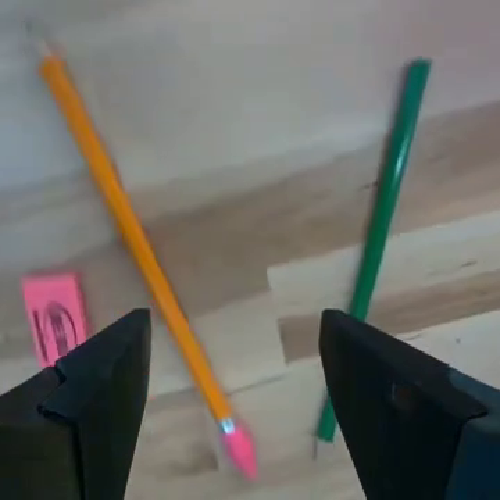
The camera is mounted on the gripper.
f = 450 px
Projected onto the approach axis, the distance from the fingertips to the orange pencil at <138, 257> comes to 7.3 centimeters.
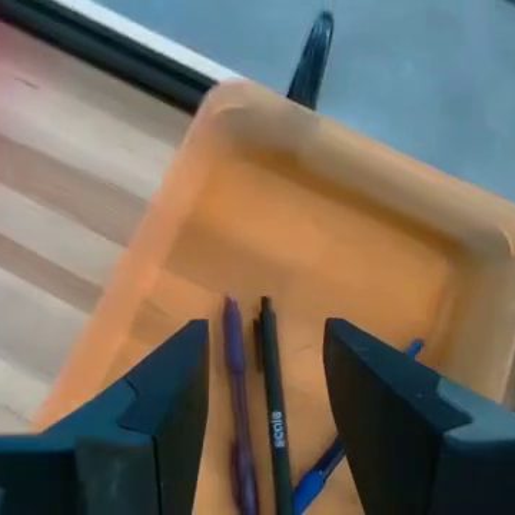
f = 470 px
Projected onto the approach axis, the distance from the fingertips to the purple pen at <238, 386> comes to 12.2 centimeters.
